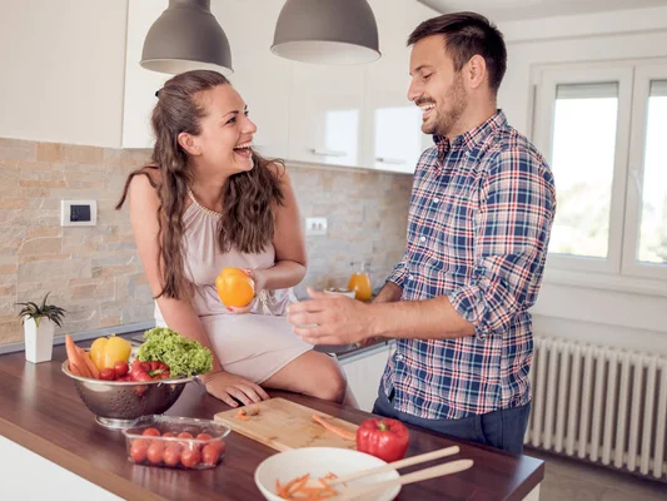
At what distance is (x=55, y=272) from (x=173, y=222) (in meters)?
0.66

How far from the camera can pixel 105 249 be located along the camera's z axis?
7.71 feet

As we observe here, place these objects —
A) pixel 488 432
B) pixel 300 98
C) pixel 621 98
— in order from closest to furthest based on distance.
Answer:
pixel 488 432 < pixel 300 98 < pixel 621 98

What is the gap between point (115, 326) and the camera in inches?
94.8

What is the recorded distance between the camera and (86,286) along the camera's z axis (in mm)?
2305

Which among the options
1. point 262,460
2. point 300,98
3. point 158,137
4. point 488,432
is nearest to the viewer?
point 262,460

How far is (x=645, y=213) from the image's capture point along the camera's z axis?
3606mm

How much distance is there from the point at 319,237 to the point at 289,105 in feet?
3.20

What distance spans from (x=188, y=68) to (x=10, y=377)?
1.03m

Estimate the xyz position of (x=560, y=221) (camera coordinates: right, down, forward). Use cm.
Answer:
(135, -17, 391)

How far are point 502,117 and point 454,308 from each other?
55cm

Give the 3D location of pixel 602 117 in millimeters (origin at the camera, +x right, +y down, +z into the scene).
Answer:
(1516, -751, 3704)

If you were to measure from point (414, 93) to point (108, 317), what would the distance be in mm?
1392

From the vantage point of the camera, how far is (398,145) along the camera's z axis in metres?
3.27

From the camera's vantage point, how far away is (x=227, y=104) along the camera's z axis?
184 cm

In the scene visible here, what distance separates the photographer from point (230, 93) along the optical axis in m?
1.86

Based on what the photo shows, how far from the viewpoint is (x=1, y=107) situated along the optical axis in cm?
201

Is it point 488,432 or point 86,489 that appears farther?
point 488,432

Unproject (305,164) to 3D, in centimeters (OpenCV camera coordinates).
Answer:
(-13, -40, 308)

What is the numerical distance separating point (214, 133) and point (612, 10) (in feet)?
8.66

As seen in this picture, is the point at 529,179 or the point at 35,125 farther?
the point at 35,125

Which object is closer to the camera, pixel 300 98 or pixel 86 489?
pixel 86 489

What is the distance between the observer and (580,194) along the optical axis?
382 centimetres
